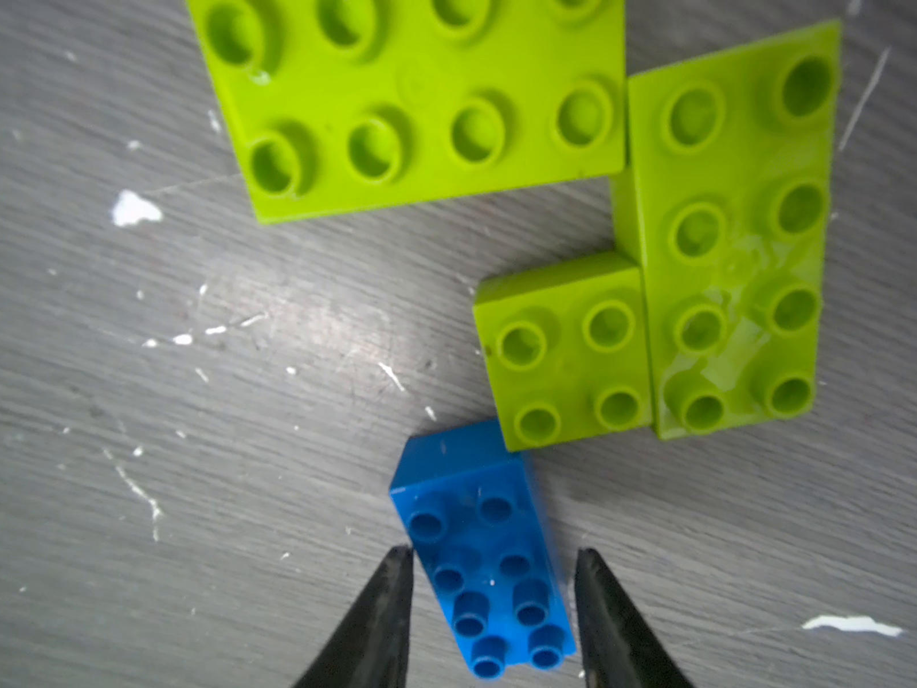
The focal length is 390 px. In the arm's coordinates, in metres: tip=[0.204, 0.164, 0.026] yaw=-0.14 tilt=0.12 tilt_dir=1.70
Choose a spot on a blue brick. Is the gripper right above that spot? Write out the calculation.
Blue brick: pixel (466, 497)
Spot straight below the gripper: (531, 569)
Error right in the picture ≈ -0.015 m
Error up in the picture ≈ 0.020 m
Picture right, in the arm's axes = (cos(yaw), sin(yaw)) = (cos(-0.14), sin(-0.14)) = (0.990, -0.140)
Picture up, in the arm's axes = (-sin(yaw), cos(yaw)) = (0.140, 0.990)
Move = error right * picture right + error up * picture up = -0.015 * (0.990, -0.140) + 0.020 * (0.140, 0.990) = (-0.012, 0.022) m
Target = tip + move = (0.204, 0.164) + (-0.012, 0.022) = (0.192, 0.186) m
Length of the move = sqrt((-0.012)^2 + 0.022^2) = 0.025 m
Lined up (within 0.02 m)? 0.025 >= 0.02, so no
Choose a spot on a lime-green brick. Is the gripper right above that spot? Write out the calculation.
Lime-green brick: pixel (385, 101)
Spot straight below the gripper: (531, 569)
Error right in the picture ≈ -0.024 m
Error up in the picture ≈ 0.092 m
Picture right, in the arm's axes = (cos(yaw), sin(yaw)) = (cos(-0.14), sin(-0.14)) = (0.990, -0.140)
Picture up, in the arm's axes = (-sin(yaw), cos(yaw)) = (0.140, 0.990)
Move = error right * picture right + error up * picture up = -0.024 * (0.990, -0.140) + 0.092 * (0.140, 0.990) = (-0.011, 0.094) m
Target = tip + move = (0.204, 0.164) + (-0.011, 0.094) = (0.193, 0.258) m
Length of the move = sqrt((-0.011)^2 + 0.094^2) = 0.095 m
Lined up (within 0.02 m)? 0.095 >= 0.02, so no
